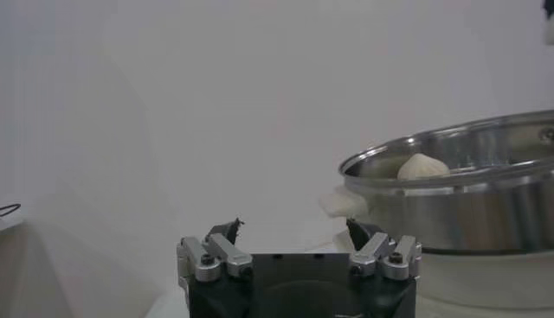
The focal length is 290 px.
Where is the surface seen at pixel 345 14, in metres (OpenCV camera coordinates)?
(0.142, -0.307, 0.595)

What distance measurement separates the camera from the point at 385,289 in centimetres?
13.8

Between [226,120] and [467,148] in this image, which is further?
[226,120]

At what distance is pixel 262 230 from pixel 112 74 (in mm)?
463

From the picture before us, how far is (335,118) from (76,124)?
55.3cm

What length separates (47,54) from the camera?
22.39 inches

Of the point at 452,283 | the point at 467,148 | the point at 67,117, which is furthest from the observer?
the point at 67,117

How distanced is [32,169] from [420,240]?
73.9cm

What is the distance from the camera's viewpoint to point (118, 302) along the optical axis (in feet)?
2.169

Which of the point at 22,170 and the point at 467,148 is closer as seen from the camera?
the point at 467,148

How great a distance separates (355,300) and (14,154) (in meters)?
0.754

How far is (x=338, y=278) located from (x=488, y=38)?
71.1 cm

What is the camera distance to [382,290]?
0.450ft

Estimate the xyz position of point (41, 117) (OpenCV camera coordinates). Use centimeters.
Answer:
(-49.3, -9.0, 58.5)

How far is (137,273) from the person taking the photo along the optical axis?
2.142 ft

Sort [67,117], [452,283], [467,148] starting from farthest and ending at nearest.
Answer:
[67,117] → [467,148] → [452,283]

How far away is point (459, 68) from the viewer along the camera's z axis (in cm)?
63.0

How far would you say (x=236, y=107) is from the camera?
0.615 m

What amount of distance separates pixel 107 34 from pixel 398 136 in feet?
2.163

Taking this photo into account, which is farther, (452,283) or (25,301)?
(25,301)

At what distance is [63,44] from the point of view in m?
0.569

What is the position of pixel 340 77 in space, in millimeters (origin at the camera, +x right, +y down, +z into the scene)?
(136, -181, 622)

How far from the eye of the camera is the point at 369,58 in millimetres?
619
